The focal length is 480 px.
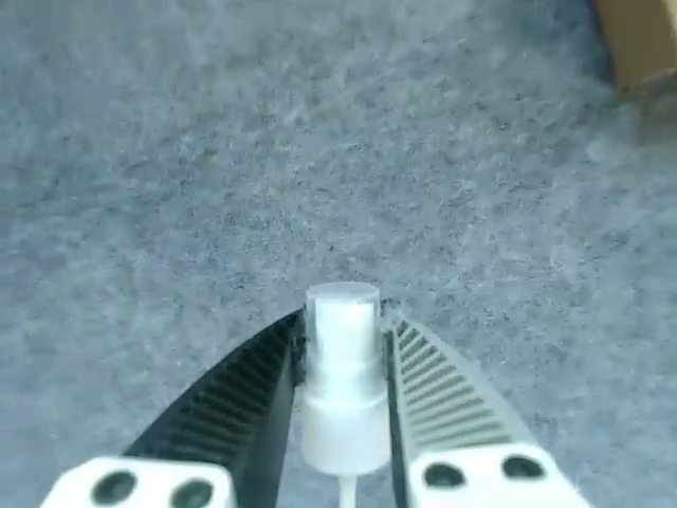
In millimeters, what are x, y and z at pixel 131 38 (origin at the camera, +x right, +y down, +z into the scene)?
(-85, -89, 198)

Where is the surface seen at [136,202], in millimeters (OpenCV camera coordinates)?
(-87, -22, 209)

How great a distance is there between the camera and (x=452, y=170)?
185 millimetres

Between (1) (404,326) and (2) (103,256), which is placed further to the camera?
(2) (103,256)

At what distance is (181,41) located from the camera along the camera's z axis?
0.195 meters

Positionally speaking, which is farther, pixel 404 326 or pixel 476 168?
pixel 476 168

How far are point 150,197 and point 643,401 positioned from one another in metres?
0.217

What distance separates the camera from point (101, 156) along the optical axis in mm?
208

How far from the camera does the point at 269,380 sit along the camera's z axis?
10.6cm

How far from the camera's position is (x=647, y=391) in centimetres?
18.5

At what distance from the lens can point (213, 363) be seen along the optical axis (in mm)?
215

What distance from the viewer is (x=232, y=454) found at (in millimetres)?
83

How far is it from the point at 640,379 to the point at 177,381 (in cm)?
19.4

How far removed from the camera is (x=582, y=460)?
0.636ft

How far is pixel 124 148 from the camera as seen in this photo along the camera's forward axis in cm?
20.6

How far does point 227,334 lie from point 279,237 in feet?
0.165

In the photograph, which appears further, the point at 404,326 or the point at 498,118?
the point at 498,118

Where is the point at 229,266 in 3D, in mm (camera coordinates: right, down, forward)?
(-47, 6, 206)

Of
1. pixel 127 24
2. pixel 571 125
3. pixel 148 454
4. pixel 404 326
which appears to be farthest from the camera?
pixel 127 24

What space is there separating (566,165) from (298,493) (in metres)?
0.179

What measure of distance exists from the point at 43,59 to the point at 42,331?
0.123 metres

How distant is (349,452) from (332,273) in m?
0.086

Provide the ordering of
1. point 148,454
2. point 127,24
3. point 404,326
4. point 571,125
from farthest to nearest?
point 127,24
point 571,125
point 404,326
point 148,454
